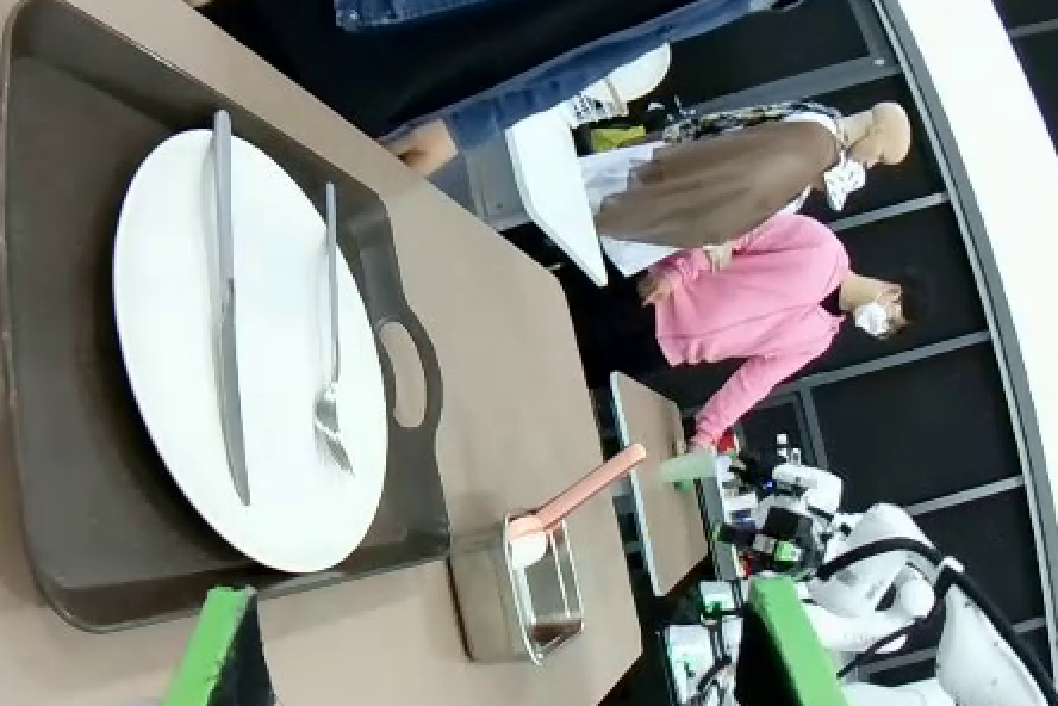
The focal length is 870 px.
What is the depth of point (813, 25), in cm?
420.3
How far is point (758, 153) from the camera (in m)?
2.05
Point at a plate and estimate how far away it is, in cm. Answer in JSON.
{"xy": [310, 511], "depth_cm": 48.2}
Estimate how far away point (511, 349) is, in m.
0.99
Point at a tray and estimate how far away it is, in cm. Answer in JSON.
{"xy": [125, 554], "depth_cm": 35.6}
